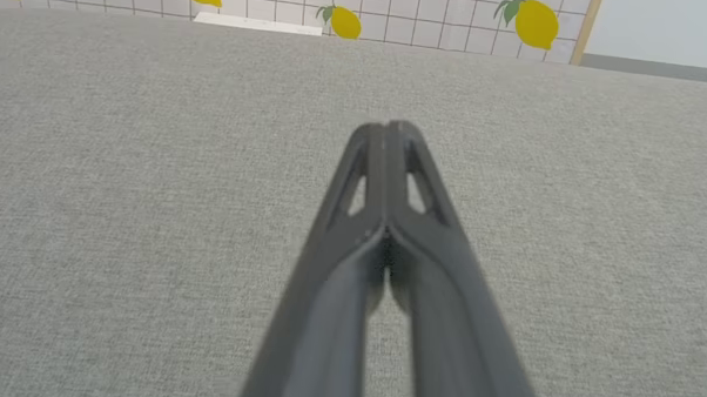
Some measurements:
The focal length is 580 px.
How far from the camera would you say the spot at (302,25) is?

about 966 mm

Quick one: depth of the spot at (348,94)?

about 391 mm

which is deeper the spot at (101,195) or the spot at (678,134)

the spot at (678,134)

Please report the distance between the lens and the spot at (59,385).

about 226 mm

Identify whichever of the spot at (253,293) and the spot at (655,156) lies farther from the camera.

the spot at (655,156)

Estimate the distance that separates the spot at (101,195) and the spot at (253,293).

about 99 mm

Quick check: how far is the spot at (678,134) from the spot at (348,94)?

about 240 mm

